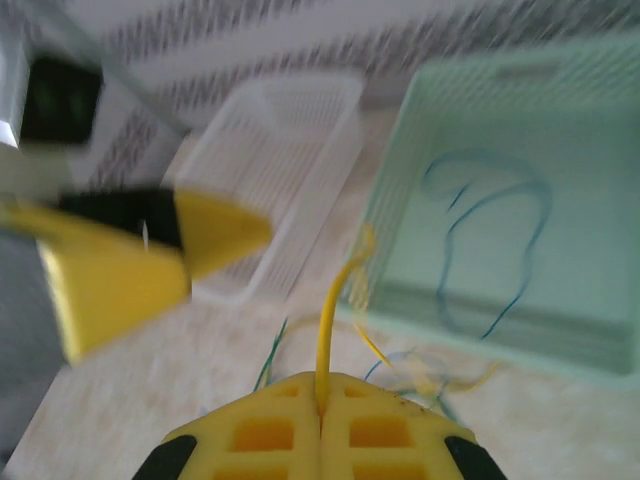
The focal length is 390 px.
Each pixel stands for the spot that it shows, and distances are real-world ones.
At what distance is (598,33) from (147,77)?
0.78 m

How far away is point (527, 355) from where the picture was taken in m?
0.29

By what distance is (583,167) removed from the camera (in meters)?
0.42

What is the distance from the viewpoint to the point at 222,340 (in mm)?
552

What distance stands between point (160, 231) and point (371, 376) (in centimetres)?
29.0

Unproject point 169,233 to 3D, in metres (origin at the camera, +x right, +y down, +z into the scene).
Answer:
(-0.088, -0.006, 0.228)

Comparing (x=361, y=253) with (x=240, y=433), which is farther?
(x=361, y=253)

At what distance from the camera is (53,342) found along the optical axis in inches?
4.29

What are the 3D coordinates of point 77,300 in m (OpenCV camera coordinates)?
(-0.066, 0.015, 0.106)

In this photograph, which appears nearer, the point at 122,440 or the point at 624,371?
the point at 624,371

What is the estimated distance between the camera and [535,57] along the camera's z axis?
428 mm

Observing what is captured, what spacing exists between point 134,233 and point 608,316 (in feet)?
1.27

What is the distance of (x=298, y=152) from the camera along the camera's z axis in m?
0.66

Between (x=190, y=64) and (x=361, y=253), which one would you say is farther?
(x=190, y=64)

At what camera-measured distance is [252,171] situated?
2.246ft

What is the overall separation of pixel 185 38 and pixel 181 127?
0.28 metres

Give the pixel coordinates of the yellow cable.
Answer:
(325, 330)

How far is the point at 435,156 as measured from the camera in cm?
52.0
